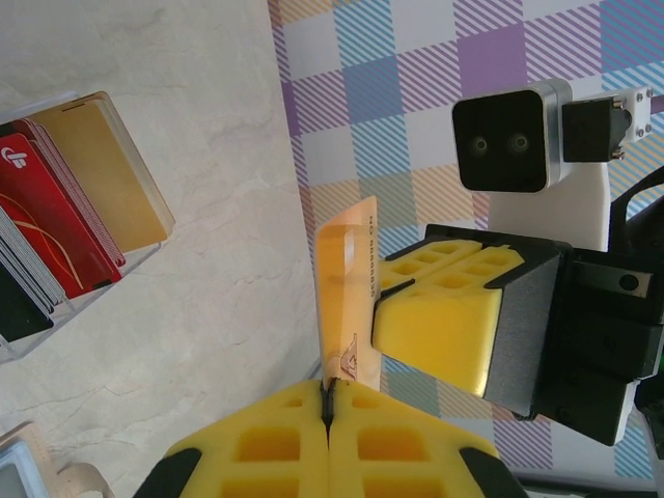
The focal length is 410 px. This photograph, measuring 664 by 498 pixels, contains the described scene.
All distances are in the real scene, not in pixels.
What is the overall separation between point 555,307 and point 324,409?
4.58 inches

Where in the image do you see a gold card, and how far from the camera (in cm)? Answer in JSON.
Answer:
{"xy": [109, 171], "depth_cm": 23.0}

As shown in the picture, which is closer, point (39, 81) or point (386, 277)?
point (386, 277)

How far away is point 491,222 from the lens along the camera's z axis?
0.19 m

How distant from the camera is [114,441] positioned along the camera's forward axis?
295mm

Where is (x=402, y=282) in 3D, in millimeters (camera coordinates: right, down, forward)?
(26, 11, 137)

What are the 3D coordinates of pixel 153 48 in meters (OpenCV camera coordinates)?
(-0.156, -0.182, 0.364)

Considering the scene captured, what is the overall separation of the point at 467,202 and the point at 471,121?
0.49m

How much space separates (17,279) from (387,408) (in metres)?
0.20

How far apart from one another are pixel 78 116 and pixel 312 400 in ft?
0.71

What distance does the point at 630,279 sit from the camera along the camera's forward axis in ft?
0.48

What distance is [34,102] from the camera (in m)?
0.26

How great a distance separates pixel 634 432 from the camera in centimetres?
62.1

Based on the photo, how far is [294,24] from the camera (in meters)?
0.66

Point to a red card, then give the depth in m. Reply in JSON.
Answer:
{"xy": [52, 222], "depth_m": 0.211}

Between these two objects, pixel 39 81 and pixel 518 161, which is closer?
pixel 518 161

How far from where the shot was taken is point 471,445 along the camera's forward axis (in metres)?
0.06

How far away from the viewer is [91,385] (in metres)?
0.28

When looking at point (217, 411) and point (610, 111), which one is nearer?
point (610, 111)
